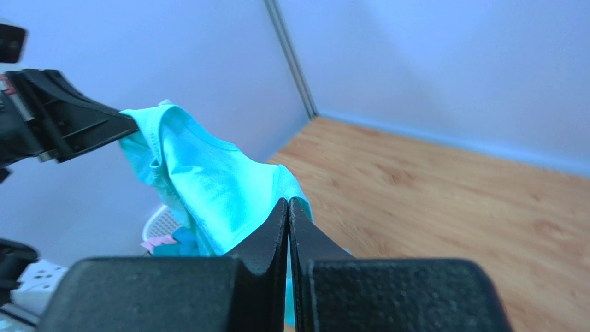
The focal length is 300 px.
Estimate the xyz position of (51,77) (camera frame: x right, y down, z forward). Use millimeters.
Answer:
(-271, -99, 332)

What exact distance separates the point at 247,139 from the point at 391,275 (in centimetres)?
97.2

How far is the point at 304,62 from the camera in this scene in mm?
986

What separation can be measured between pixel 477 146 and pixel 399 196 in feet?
0.763

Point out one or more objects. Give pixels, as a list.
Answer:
- cloth (208, 183)

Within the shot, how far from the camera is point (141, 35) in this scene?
702 mm

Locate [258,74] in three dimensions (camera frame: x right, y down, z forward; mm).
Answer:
(-104, -288, 947)

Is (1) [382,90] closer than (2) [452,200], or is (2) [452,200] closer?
(2) [452,200]

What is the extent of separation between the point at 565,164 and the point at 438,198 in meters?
0.256

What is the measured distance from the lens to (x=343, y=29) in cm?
78.7

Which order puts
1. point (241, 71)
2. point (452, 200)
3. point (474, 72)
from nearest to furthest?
point (474, 72), point (452, 200), point (241, 71)

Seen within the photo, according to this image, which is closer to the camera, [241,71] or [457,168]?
[457,168]

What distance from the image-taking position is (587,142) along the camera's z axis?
1.846 ft

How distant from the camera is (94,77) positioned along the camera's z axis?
67.0 centimetres

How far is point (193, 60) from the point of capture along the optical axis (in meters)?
0.798

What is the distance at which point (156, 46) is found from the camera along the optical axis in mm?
729

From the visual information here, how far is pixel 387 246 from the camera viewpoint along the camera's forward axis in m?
0.639

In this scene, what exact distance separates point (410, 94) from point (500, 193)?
31.6 cm
